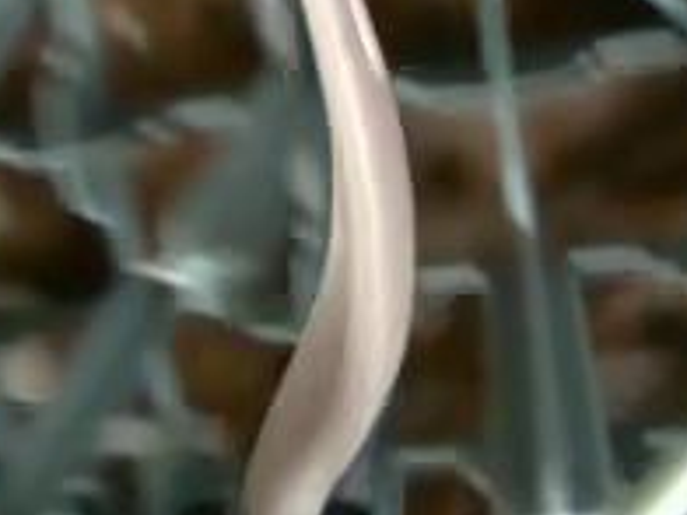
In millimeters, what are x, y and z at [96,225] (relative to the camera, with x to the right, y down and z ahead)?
(-49, -6, 224)

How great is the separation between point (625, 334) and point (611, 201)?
1.10 inches

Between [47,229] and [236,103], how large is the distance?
0.162 ft

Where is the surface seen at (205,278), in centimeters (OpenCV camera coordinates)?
(-1.6, 0.2, 13.3)

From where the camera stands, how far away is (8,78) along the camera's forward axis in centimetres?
20.8

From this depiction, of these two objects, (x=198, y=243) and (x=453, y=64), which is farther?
(x=453, y=64)

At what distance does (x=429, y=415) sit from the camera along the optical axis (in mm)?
232

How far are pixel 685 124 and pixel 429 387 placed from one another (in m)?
0.071

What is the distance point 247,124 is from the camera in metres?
0.203

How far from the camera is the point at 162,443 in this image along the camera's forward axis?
0.237 meters

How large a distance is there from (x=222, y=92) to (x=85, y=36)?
28mm

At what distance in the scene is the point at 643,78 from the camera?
0.202m

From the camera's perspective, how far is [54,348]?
9.22 inches

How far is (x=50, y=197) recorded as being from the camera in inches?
8.81

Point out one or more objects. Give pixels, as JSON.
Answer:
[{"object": "utensil", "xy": [369, 183]}]

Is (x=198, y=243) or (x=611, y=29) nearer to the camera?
(x=198, y=243)

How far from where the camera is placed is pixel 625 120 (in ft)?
0.675
